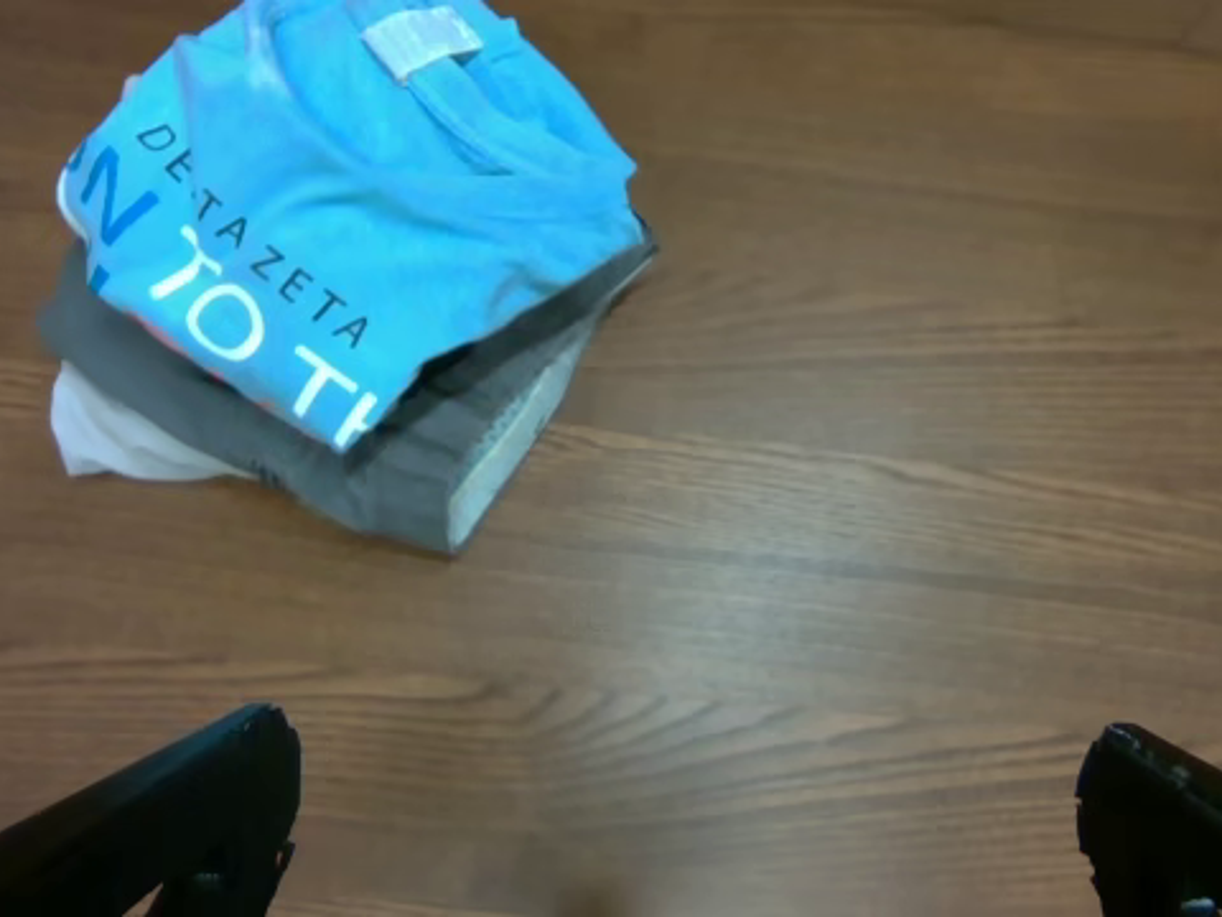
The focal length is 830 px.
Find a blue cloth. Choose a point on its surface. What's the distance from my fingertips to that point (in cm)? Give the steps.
Where the fingertips would meet: at (687, 753), depth ≈ 9.5 cm
Blue cloth: at (332, 212), depth ≈ 35.9 cm
Forward = object depth - fingertip depth = 35.9 - 9.5 = 26.4 cm
Right of the fingertips ≈ -15.7 cm
Down from the fingertips ≈ -14.2 cm
Distance = sqrt(forward^2 + right^2 + down^2) = sqrt(26.4^2 + (-15.7)^2 + (-14.2)^2) = 33.8 cm
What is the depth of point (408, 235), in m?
0.369
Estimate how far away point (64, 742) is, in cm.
45.3
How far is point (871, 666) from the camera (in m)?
0.510
